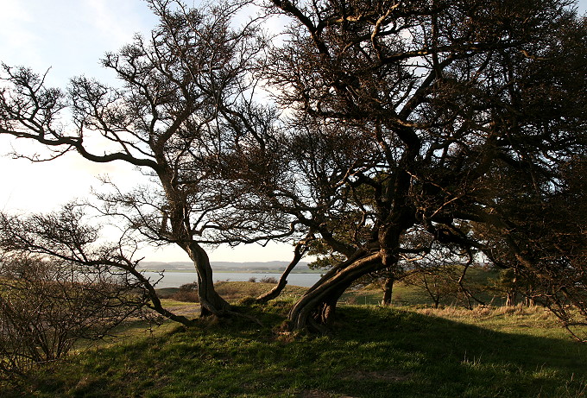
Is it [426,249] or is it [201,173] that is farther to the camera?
[201,173]

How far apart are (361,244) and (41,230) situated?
8543 mm

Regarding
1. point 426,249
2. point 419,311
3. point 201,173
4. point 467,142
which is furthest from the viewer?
point 419,311

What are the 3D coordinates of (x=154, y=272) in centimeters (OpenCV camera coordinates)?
(-391, 206, 1056)

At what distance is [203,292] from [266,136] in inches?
215

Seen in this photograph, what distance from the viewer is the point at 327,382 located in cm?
725

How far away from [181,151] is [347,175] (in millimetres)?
4903

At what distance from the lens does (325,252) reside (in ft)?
61.1

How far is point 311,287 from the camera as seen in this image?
37.0 feet

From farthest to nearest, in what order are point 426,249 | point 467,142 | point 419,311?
point 419,311
point 426,249
point 467,142

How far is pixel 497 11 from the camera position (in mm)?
6613

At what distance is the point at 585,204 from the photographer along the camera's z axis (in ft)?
23.9

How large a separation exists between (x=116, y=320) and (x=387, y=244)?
23.8ft

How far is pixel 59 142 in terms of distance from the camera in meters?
11.9

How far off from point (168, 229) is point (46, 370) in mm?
4655

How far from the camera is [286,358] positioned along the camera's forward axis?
8.81 meters

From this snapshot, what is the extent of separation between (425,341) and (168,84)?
11.3 m

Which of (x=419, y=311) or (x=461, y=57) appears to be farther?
(x=419, y=311)

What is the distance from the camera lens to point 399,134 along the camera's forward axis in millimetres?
8492

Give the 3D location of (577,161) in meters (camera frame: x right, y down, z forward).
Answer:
(5.46, -0.73, 7.25)

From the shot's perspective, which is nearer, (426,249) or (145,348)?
(426,249)

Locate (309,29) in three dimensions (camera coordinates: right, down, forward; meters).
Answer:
(0.36, -3.86, 8.58)

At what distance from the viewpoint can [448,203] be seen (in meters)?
6.97
